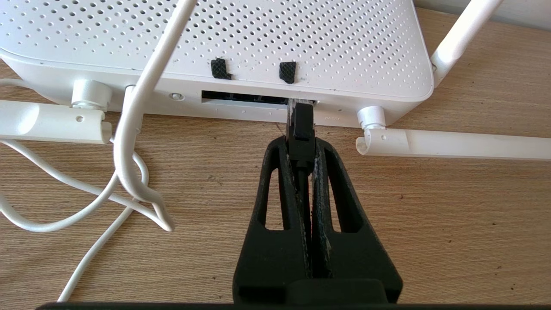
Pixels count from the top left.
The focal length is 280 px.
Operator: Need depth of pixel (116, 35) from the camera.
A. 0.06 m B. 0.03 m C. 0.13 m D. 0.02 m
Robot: C
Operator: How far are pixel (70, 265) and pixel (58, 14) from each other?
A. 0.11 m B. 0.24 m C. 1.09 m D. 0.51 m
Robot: A
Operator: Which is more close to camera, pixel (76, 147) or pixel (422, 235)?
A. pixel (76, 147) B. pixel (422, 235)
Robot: A
